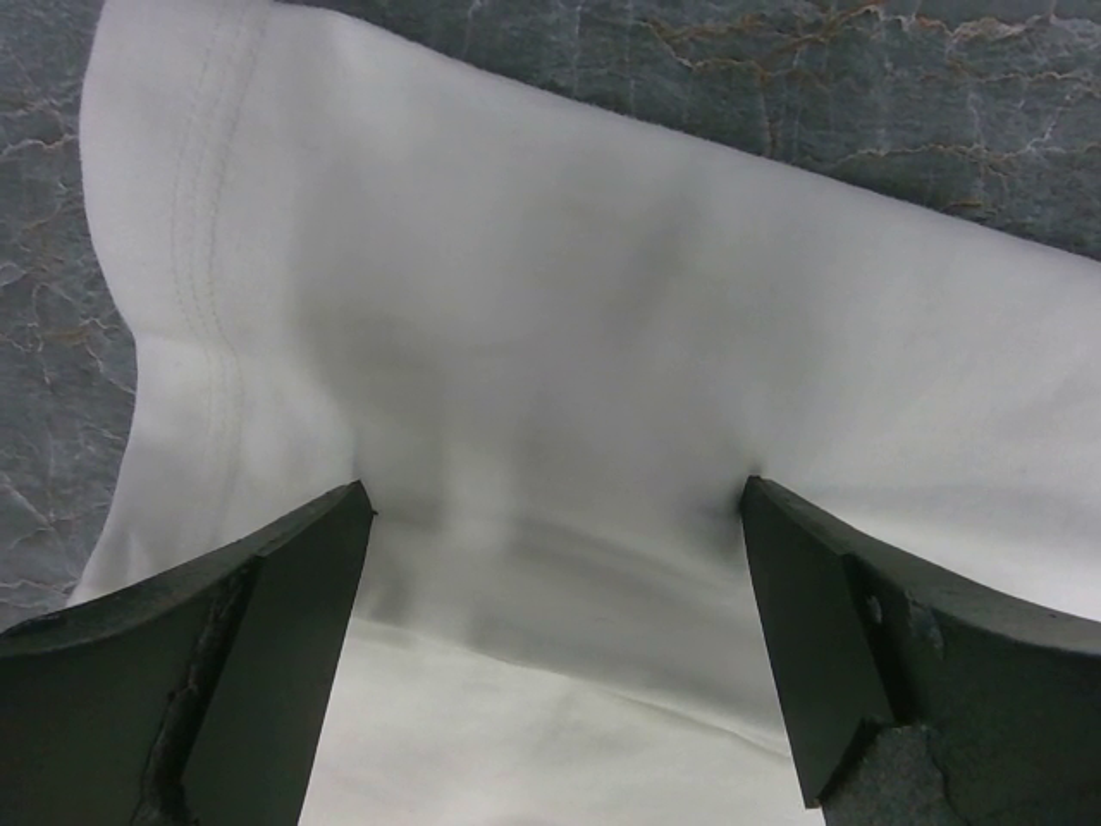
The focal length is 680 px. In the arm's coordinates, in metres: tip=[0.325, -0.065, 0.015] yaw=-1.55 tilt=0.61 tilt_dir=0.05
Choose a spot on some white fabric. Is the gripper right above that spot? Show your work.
White fabric: pixel (415, 274)
Going straight down, the gripper lands at: (552, 499)
Gap right in the picture ~ -0.027 m
Gap up in the picture ~ 0.050 m
Picture right, in the arm's axes = (cos(yaw), sin(yaw)) = (cos(-1.55), sin(-1.55)) = (0.021, -1.000)
Picture up, in the arm's axes = (-sin(yaw), cos(yaw)) = (1.000, 0.021)
Move = gap right * picture right + gap up * picture up = -0.027 * (0.021, -1.000) + 0.050 * (1.000, 0.021) = (0.049, 0.028) m
Target = tip + move = (0.325, -0.065) + (0.049, 0.028) = (0.374, -0.037) m
Distance to move = sqrt(0.049**2 + 0.028**2) = 0.056 m
Lined up (within 0.02 m)? 0.056 >= 0.02, so no
